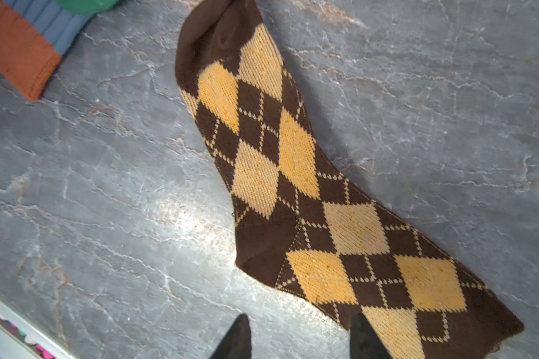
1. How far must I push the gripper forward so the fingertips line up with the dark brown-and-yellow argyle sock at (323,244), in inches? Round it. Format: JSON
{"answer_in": 3}
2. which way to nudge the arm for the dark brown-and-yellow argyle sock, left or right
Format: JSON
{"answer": "right"}
